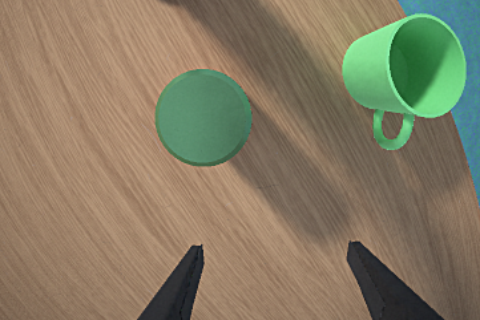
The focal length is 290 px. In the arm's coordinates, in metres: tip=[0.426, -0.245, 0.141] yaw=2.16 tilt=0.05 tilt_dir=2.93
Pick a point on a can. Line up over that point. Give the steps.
Can: at (202, 117)
Where the gripper would land: (258, 158)
Offset right in the image ≈ -0.041 m
Offset up in the image ≈ 0.055 m
Image right, in the arm's axes = (cos(yaw), sin(yaw)) = (cos(2.16), sin(2.16)) = (-0.556, 0.831)
Image up, in the arm's axes = (-sin(yaw), cos(yaw)) = (-0.831, -0.556)
Move = offset right * image right + offset up * image up = -0.041 * (-0.556, 0.831) + 0.055 * (-0.831, -0.556) = (-0.023, -0.065) m
New position = tip + move = (0.426, -0.245) + (-0.023, -0.065) = (0.403, -0.310) m
Distance to move = sqrt((-0.023)^2 + (-0.065)^2) = 0.069 m
Lined up to begin with (within 0.02 m)? 0.069 >= 0.02, so no
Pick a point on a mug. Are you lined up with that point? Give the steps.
Mug: at (412, 68)
Where the gripper would land: (258, 158)
Offset right in the image ≈ 0.177 m
Offset up in the image ≈ 0.102 m
Image right, in the arm's axes = (cos(yaw), sin(yaw)) = (cos(2.16), sin(2.16)) = (-0.556, 0.831)
Image up, in the arm's axes = (-sin(yaw), cos(yaw)) = (-0.831, -0.556)
Move = offset right * image right + offset up * image up = 0.177 * (-0.556, 0.831) + 0.102 * (-0.831, -0.556) = (-0.183, 0.090) m
New position = tip + move = (0.426, -0.245) + (-0.183, 0.090) = (0.243, -0.155) m
Distance to move = sqrt((-0.183)^2 + 0.090^2) = 0.204 m
Lined up (within 0.02 m)? 0.204 >= 0.02, so no
